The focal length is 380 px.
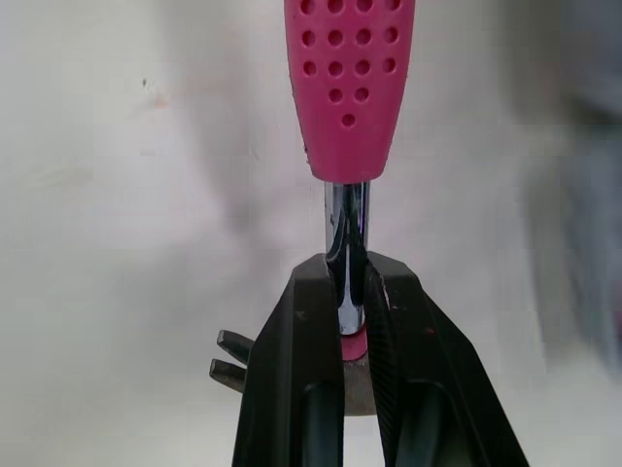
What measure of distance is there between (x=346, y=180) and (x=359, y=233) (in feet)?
0.05

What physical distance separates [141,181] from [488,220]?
118mm

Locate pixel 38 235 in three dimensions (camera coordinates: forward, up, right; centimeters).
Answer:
(11.2, 0.2, -7.9)

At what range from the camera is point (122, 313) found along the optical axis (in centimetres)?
12.6

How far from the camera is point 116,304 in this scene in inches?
4.89

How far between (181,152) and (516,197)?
11.6 cm

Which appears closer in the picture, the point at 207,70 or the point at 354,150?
the point at 354,150

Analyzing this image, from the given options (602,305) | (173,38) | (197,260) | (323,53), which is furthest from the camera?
(602,305)

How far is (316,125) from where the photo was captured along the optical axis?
0.08m

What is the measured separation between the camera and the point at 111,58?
10.0 cm

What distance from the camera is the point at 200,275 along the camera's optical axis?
0.13m

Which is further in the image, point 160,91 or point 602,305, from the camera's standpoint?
point 602,305

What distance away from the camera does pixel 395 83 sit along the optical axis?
0.236 feet

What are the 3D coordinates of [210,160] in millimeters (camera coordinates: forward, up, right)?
(114, 24, -29)

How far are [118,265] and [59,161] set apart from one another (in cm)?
3.4

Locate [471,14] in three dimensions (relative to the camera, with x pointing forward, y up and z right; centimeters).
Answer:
(11.0, 6.6, 4.8)

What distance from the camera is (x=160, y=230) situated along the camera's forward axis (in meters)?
0.12

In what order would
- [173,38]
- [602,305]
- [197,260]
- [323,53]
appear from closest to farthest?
1. [323,53]
2. [173,38]
3. [197,260]
4. [602,305]

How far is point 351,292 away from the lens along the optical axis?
96mm

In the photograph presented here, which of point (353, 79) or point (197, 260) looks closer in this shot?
point (353, 79)

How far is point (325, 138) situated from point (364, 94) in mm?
11

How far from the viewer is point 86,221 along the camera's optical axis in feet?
0.37
